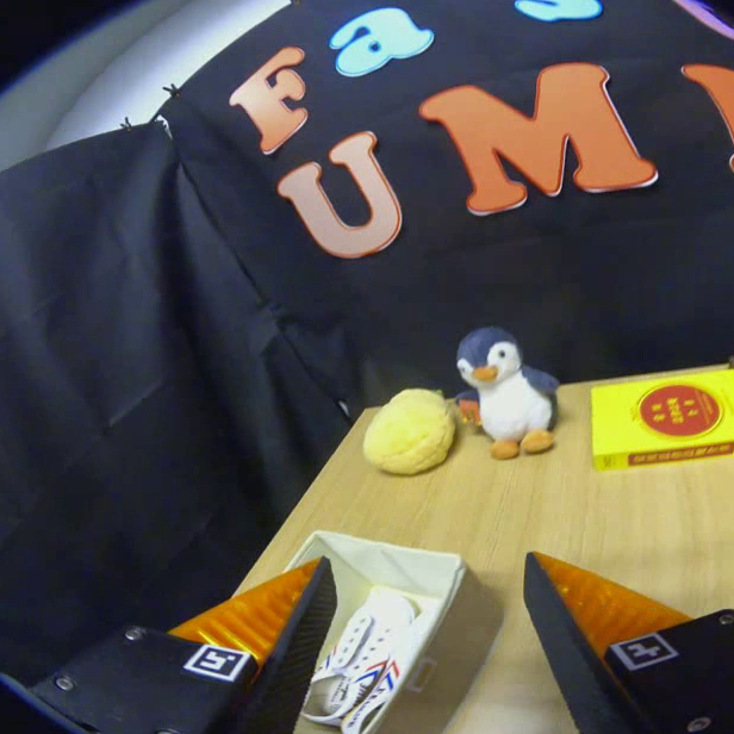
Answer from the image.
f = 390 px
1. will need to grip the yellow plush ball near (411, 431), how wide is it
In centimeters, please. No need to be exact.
about 15 centimeters
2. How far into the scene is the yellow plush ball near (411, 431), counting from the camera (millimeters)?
about 631 millimeters
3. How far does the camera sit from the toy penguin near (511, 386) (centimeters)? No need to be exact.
about 58 centimeters
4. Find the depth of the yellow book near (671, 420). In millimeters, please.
about 478 millimeters
